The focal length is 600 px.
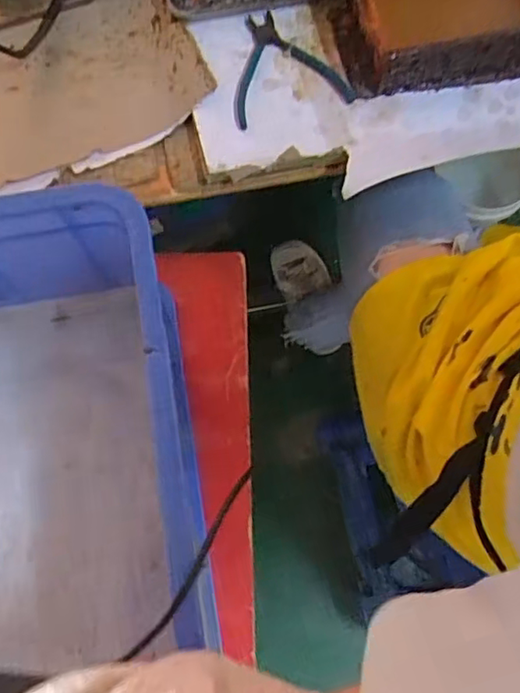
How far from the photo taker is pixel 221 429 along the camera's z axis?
621mm

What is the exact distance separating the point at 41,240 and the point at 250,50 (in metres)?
0.339

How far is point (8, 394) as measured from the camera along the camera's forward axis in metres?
0.613

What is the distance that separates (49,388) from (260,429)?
743mm

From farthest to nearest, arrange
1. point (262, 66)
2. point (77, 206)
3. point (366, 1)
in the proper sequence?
point (262, 66) → point (366, 1) → point (77, 206)

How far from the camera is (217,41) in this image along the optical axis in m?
0.652

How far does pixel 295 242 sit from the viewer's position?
1.254 metres

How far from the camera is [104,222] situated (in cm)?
49.7

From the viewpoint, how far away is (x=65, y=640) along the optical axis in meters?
0.553

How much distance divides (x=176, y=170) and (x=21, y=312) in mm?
225

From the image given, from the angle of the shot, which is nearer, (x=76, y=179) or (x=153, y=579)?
(x=153, y=579)

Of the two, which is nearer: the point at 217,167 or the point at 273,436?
the point at 217,167

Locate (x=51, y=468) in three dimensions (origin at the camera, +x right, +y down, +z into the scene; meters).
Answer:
(-0.201, 0.117, 0.592)

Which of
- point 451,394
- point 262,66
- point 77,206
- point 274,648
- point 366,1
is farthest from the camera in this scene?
point 274,648

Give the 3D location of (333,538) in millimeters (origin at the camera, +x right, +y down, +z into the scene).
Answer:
(151, 391, 1269)

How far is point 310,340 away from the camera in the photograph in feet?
3.644

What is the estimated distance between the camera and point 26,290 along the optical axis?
0.606 meters

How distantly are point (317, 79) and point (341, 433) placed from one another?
0.815 m

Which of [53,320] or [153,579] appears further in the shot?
[53,320]

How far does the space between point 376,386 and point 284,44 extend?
1.295 ft

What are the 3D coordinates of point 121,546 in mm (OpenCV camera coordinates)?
(-128, 184, 572)

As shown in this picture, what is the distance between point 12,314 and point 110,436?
0.566 ft

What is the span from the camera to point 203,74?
634 mm
